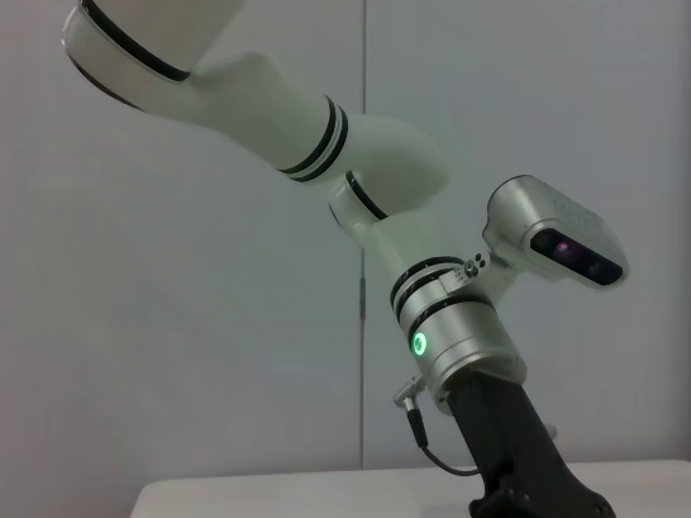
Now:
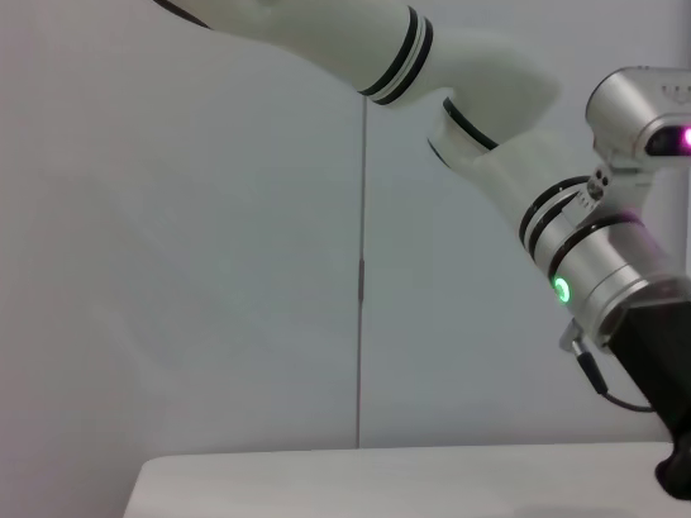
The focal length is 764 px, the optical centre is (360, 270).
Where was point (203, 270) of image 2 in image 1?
[203, 290]
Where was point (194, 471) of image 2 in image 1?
[193, 494]
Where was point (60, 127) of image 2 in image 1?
[59, 147]
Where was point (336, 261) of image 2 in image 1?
[338, 280]
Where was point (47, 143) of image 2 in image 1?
[46, 164]
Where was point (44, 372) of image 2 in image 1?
[44, 394]
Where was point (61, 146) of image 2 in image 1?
[60, 166]
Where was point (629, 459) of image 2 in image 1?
[640, 482]
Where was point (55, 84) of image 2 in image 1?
[54, 104]
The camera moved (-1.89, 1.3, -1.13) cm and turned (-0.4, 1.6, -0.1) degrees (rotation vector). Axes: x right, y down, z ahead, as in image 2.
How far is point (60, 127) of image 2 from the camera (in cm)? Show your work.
Match in image 1: (59, 147)
Lens distortion: small
With the camera's turn undone = (59, 147) rotated by (0.4, -1.6, 0.1) degrees = (34, 140)
Disparity in x = 34 - 60 = -26 px
Pixels from centre = 34 - 360 = -326 px
Depth = (focal length * move right - pixels from centre * move ahead) / disparity = (764 * (-1.89) - (-326) * (-1.13)) / (-26) = (-1443.96 - 368.38) / (-26) = -1812.34 / (-26) = 69.7 cm
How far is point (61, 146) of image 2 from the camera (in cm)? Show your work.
Match in image 1: (60, 166)
Lens distortion: small
With the camera's turn undone = (60, 166) rotated by (0.4, -1.6, 0.1) degrees = (35, 159)
Disparity in x = 35 - 61 = -26 px
Pixels from centre = 35 - 360 = -325 px
Depth = (focal length * move right - pixels from centre * move ahead) / disparity = (764 * (-1.89) - (-325) * (-1.13)) / (-26) = (-1443.96 - 367.25) / (-26) = -1811.21 / (-26) = 69.7 cm
